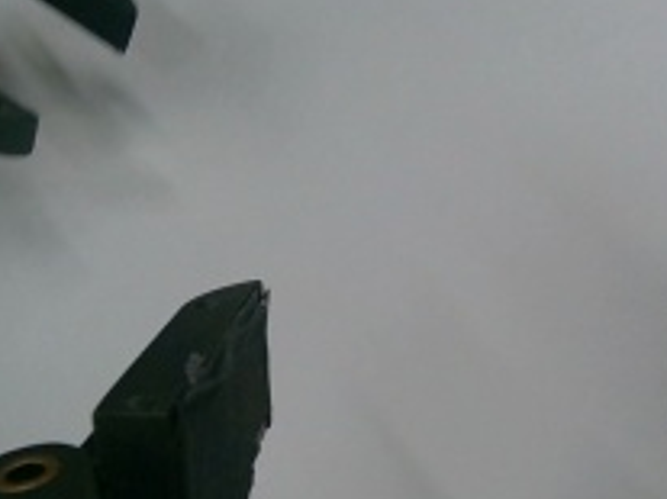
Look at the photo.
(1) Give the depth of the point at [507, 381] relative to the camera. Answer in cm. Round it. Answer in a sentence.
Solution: The camera sees the point at [507, 381] at a depth of 20 cm.
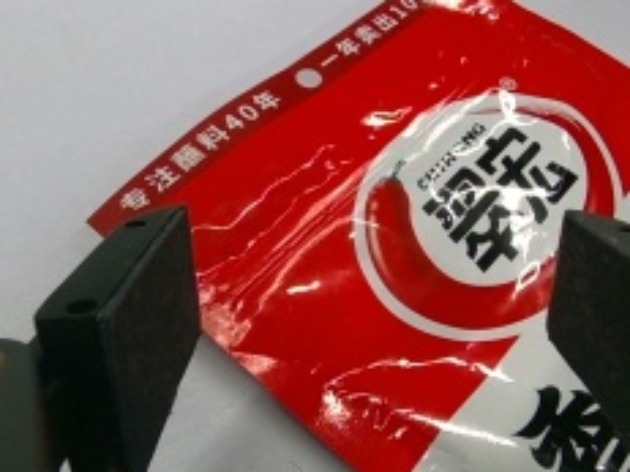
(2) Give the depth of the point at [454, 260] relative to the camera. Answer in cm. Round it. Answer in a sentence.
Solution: The camera sees the point at [454, 260] at a depth of 15 cm.
